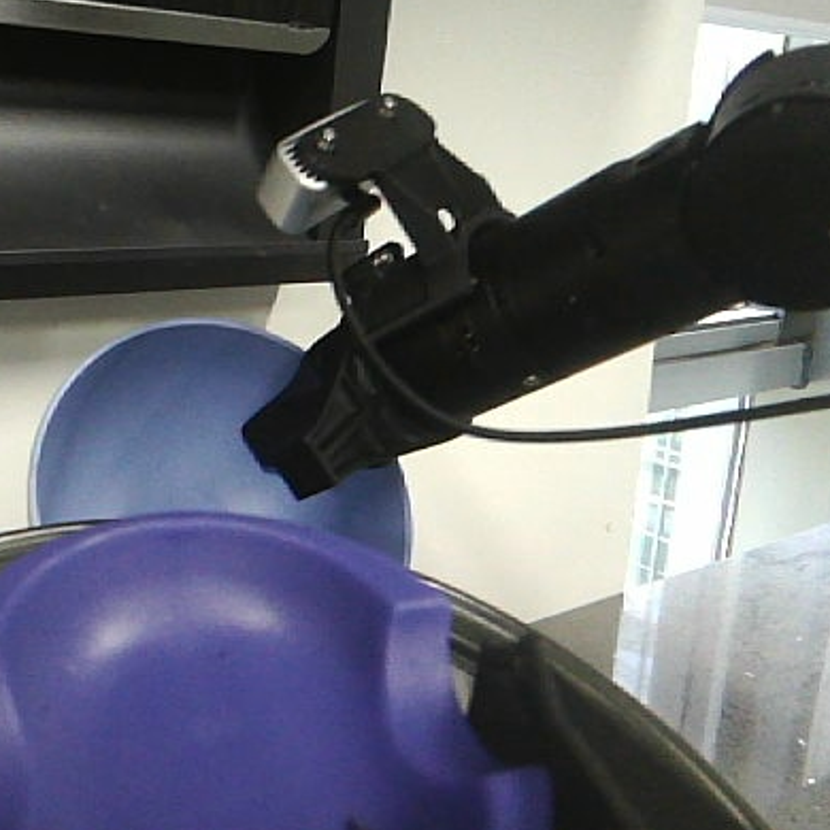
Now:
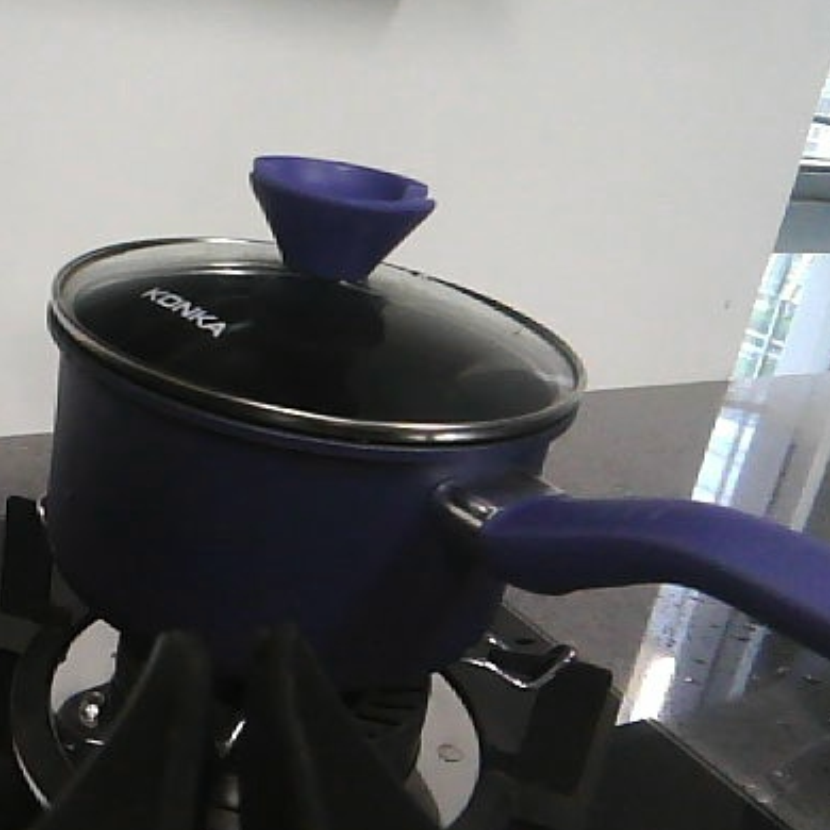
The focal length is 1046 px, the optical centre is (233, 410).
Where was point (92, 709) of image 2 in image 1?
out of view
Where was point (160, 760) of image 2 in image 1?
on the gripper
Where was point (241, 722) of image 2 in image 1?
on the gripper
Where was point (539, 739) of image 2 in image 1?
out of view
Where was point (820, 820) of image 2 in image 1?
out of view
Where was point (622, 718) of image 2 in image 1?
out of view
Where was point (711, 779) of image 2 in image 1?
out of view
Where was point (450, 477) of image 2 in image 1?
out of view
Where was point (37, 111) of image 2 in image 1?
out of view
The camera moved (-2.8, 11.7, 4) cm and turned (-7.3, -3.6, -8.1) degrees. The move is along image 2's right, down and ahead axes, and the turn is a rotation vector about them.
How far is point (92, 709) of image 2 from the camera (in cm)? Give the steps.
Match in image 1: out of view, so can't triangulate
Estimated depth ≈ 36.8 cm
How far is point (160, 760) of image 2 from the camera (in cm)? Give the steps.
Match in image 1: it moves with the camera, so can't triangulate
Estimated depth ≈ 8.4 cm
